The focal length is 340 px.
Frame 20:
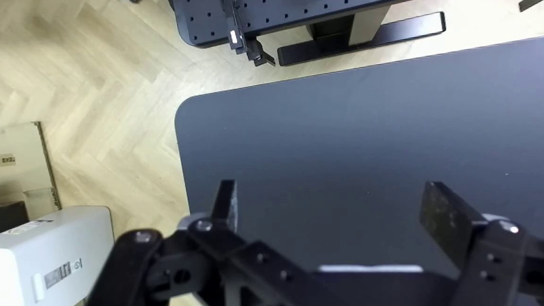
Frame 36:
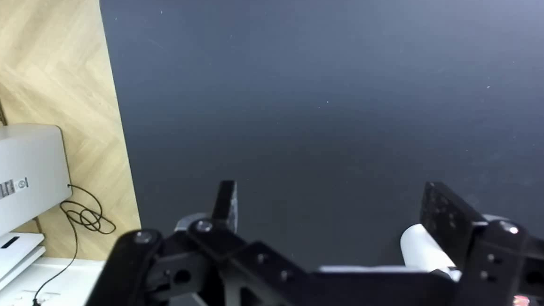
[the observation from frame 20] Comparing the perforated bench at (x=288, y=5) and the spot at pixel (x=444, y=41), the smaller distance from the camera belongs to the perforated bench at (x=288, y=5).
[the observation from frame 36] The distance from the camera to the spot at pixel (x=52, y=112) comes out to 149.6 cm.
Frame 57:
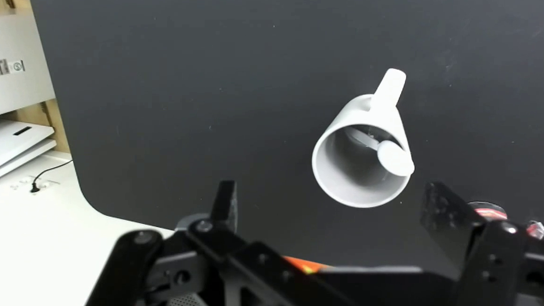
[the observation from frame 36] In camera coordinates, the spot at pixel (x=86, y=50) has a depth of 139.2 cm.
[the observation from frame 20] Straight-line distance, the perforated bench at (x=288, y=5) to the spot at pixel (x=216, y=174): 33.4 cm.
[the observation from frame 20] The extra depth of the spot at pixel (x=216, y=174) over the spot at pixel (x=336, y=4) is 14.0 cm.
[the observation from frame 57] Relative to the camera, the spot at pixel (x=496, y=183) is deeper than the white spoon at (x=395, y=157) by 10.2 cm.
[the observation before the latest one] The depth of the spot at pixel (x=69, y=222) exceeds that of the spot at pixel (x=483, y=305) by 157.0 cm.
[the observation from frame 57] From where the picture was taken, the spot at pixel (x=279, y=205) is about 50.7 cm away.
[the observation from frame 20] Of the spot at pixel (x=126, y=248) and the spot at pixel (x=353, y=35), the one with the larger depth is the spot at pixel (x=353, y=35).
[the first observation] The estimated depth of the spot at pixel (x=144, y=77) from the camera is 151.5 cm.
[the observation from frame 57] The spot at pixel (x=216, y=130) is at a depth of 49.2 cm.
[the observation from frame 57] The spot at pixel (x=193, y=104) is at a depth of 48.7 cm.
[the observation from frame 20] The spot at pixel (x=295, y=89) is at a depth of 62.4 cm.
